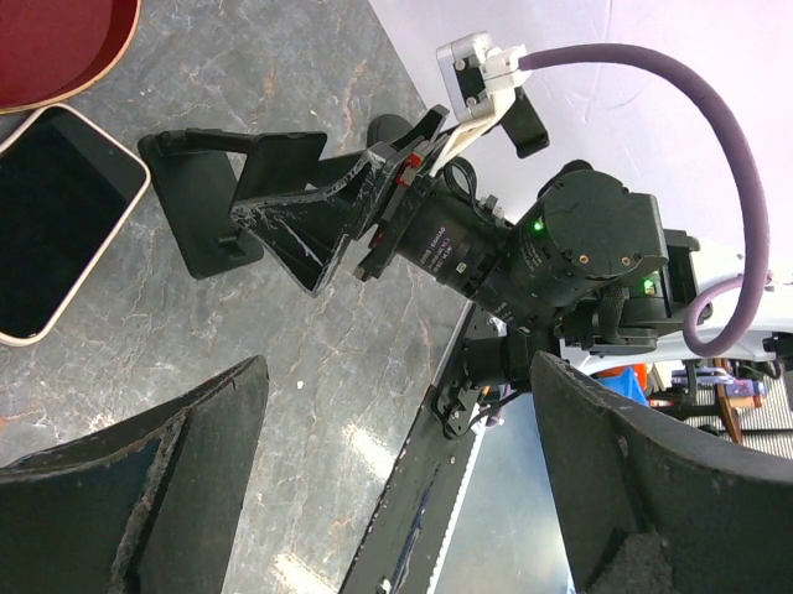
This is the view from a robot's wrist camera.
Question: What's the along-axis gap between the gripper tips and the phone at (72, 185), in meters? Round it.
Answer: 0.17 meters.

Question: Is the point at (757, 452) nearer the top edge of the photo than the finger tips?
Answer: No.

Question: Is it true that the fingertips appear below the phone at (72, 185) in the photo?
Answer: Yes.

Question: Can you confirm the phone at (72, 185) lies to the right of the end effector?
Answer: No.

